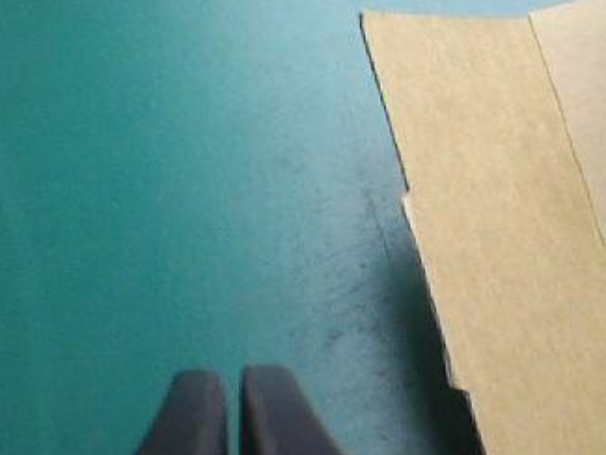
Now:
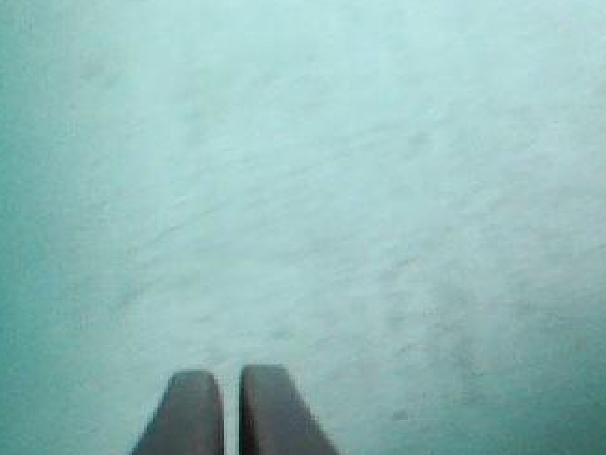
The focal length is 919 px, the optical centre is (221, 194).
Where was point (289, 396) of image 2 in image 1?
on the gripper
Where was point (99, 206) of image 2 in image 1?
[300, 270]
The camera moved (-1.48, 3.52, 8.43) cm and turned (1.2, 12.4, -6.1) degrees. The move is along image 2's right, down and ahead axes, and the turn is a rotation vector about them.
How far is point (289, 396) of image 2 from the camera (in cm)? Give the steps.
Same point in image 1: it moves with the camera, so can't triangulate
Depth by eye ≈ 10.6 cm
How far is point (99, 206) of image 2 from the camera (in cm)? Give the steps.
Same point in image 1: (300, 270)
Lens distortion: small
With the camera's turn undone = (300, 270) rotated by (-1.2, -12.4, 6.1) degrees = (91, 287)
Shift in y = 287 - 206 = 81 px
Pixels from centre = 287 - 194 = 93 px
Depth = (focal length × move down - pixels from centre × move ahead) / shift = (919 × 3.52 - 93 × 8.43) / 81 = (3234.88 - 783.99) / 81 = 2450.89 / 81 = 30.3 cm
